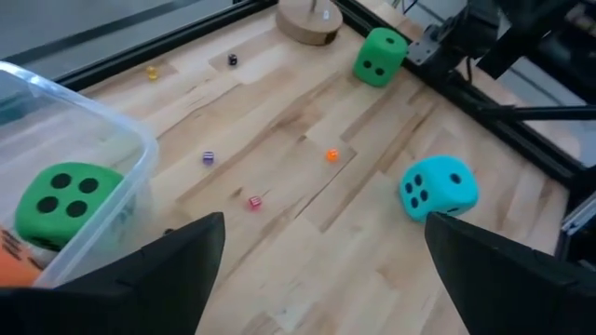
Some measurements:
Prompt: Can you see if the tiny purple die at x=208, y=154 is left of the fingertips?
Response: Yes.

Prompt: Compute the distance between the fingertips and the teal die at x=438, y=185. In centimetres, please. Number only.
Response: 36.1

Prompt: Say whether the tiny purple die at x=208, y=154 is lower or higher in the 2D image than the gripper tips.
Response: Higher.

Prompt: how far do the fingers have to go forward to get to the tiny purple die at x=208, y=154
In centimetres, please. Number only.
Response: 31.2

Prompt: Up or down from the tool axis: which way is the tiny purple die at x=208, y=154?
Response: down

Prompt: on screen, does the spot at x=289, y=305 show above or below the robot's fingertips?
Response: Below.

